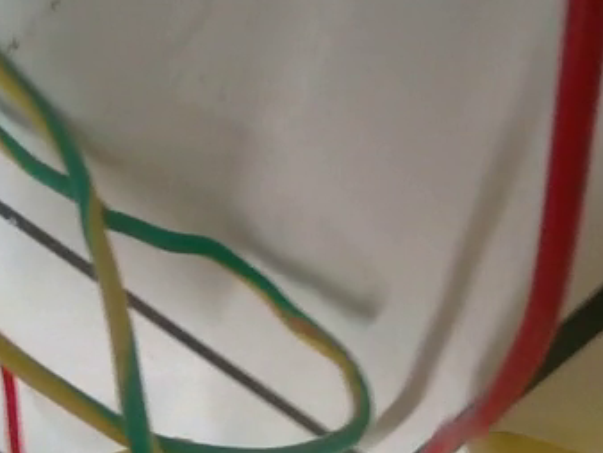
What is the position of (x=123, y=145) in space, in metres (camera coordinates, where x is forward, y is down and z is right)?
(0.098, -0.011, -0.024)

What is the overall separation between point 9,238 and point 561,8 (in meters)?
0.101

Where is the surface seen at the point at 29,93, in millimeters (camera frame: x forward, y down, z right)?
(100, -19, -38)

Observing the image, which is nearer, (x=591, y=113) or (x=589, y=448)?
(x=591, y=113)

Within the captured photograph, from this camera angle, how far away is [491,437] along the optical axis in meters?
0.086

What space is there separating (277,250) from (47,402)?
90mm

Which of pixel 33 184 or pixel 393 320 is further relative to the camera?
pixel 33 184

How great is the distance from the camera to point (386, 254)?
8.7 centimetres

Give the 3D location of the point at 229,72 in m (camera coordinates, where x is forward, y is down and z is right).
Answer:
(0.082, -0.018, -0.008)

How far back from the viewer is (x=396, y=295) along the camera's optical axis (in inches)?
3.54

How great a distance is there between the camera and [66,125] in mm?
101

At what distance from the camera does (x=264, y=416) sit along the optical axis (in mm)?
120

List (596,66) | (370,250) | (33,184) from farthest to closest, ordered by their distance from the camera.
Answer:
(33,184), (370,250), (596,66)

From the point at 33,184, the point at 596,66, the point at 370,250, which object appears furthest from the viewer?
the point at 33,184

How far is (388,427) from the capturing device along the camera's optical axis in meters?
0.106

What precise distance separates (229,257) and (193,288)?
12mm

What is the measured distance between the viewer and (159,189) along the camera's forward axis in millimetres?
99

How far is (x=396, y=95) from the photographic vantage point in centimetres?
7.3

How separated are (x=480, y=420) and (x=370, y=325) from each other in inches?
0.76

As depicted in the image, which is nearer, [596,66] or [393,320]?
[596,66]

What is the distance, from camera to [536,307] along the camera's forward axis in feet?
0.261
